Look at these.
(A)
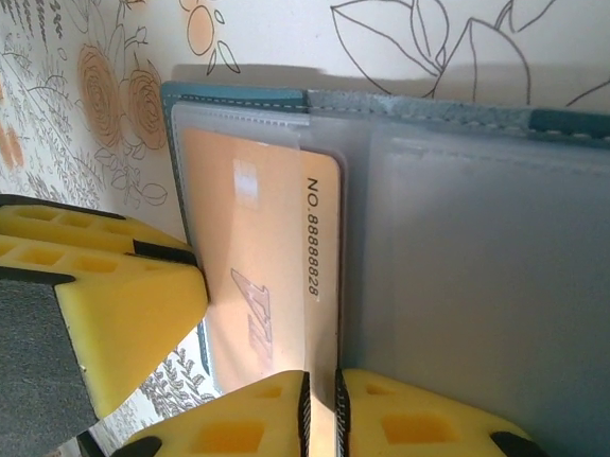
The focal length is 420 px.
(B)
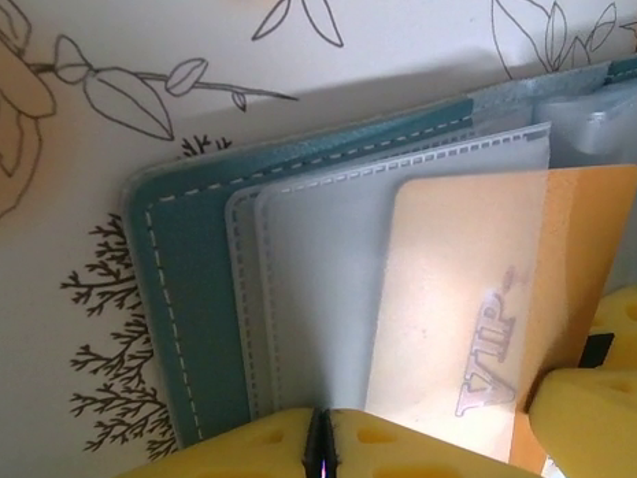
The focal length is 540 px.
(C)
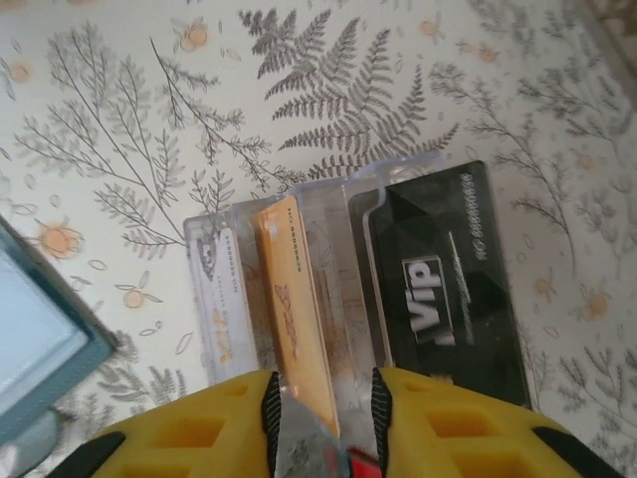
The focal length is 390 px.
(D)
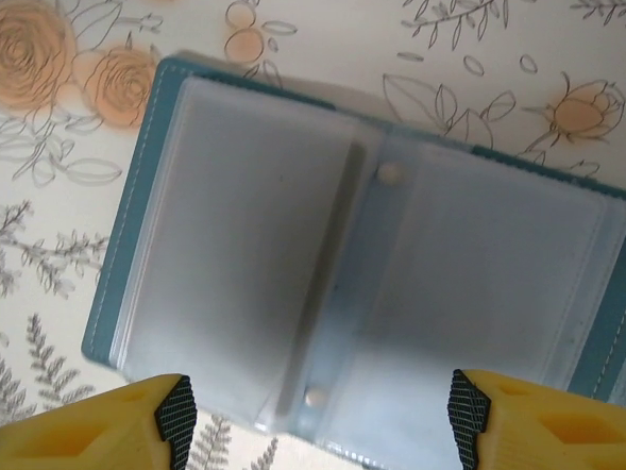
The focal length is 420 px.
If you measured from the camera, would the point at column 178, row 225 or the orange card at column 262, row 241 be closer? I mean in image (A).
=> The orange card at column 262, row 241.
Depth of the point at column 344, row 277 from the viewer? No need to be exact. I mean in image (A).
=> 0.09 m.
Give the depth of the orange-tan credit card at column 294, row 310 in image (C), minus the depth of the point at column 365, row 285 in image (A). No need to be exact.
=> 0.08 m.
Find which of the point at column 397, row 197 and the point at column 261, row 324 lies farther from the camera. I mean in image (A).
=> The point at column 261, row 324.
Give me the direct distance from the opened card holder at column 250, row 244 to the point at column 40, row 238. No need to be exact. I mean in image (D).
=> 0.08 m.
